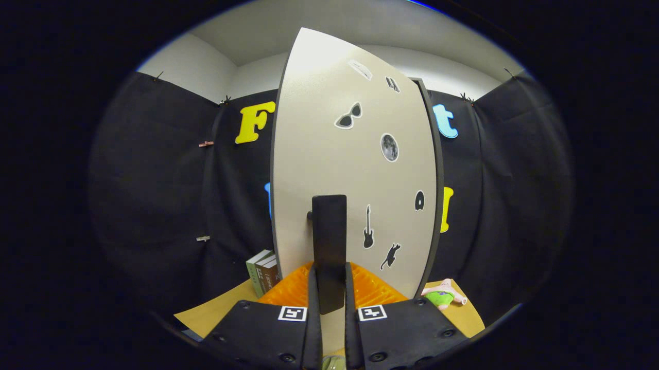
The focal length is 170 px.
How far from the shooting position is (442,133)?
0.748m

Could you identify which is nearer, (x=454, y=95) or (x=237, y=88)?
(x=454, y=95)

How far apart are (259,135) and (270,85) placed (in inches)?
18.40

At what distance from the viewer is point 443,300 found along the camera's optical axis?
0.421m

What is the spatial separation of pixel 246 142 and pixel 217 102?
60.1 cm

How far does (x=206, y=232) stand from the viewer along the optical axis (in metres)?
0.815

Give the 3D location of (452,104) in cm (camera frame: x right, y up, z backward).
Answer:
(73.9, 62.8, -71.0)

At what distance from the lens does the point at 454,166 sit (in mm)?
748

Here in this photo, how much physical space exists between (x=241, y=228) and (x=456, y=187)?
124.9 cm

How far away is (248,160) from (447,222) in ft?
3.869

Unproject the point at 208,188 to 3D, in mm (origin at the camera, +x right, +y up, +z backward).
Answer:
(-776, 21, -845)

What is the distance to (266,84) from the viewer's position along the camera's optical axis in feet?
2.851

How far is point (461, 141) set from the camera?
725 mm

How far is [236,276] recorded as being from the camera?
0.856 m

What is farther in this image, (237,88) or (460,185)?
(237,88)

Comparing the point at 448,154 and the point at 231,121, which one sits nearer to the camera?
the point at 448,154

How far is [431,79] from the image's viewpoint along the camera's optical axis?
2.403 ft

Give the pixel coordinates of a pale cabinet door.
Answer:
[355,169]

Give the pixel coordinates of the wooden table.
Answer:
(216, 313)
